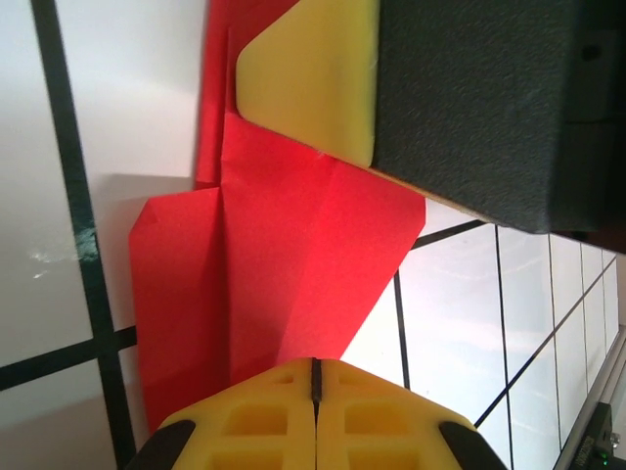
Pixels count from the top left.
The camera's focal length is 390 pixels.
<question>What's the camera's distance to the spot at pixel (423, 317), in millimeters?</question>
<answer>Roughly 158 millimeters</answer>
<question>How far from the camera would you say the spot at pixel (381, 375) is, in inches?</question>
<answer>Roughly 5.4 inches</answer>
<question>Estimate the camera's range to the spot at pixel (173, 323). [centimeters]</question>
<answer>Roughly 8.5 centimeters</answer>
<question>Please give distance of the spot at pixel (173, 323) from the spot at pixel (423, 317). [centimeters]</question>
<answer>Roughly 10.6 centimeters</answer>
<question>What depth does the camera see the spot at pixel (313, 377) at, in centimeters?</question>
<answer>Roughly 8.0 centimeters</answer>
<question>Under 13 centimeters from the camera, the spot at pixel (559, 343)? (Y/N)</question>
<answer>N</answer>
